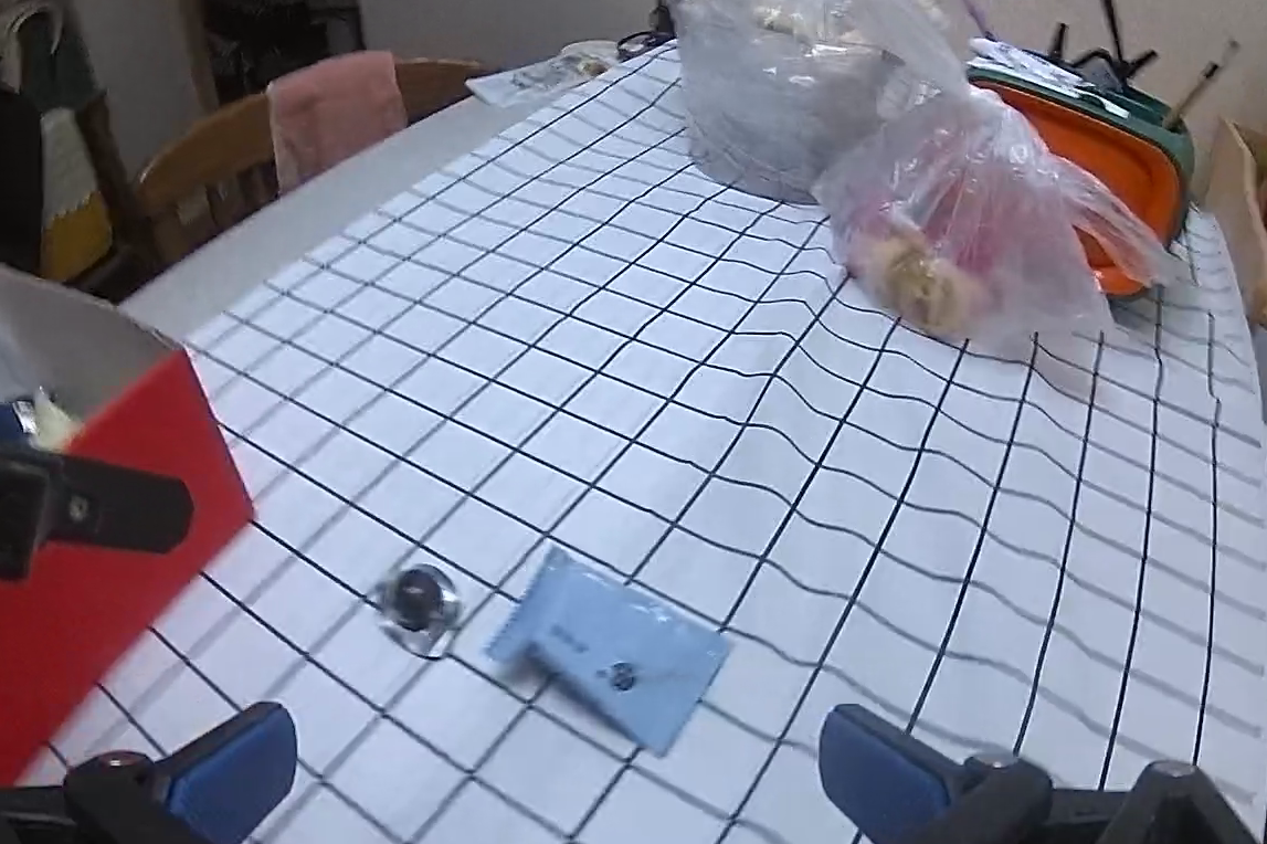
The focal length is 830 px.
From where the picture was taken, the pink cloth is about eighty-two centimetres away.
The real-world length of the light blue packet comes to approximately eight centimetres.
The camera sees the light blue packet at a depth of thirty-two centimetres.
